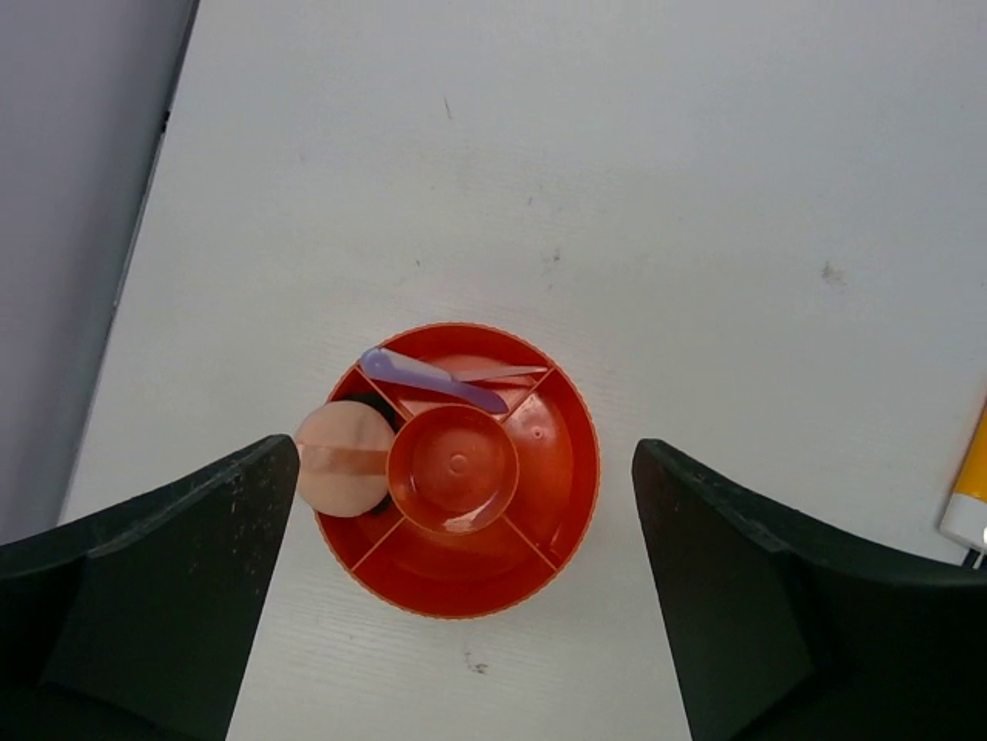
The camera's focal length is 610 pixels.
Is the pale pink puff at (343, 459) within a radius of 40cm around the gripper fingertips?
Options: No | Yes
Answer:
Yes
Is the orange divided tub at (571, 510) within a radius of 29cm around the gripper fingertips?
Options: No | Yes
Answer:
Yes
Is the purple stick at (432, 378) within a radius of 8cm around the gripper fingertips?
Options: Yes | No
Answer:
No
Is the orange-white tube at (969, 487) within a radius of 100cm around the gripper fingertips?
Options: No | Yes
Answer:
Yes
